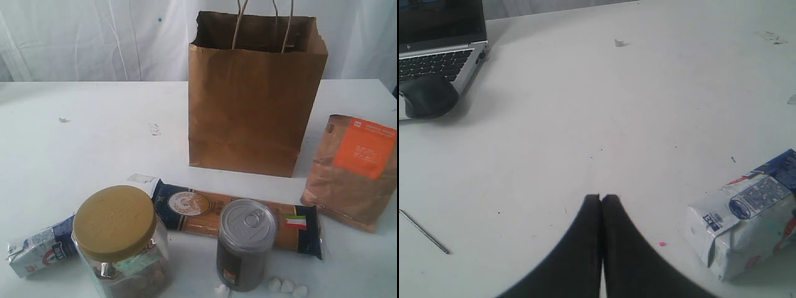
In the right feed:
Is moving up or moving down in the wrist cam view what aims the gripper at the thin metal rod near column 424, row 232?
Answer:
In the gripper's camera frame, the direction toward the thin metal rod near column 424, row 232 is down.
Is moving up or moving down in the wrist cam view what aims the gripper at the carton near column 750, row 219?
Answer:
In the gripper's camera frame, the direction toward the carton near column 750, row 219 is down.
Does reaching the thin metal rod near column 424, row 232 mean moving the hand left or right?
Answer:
Relative to my fingers, the thin metal rod near column 424, row 232 is on my left.
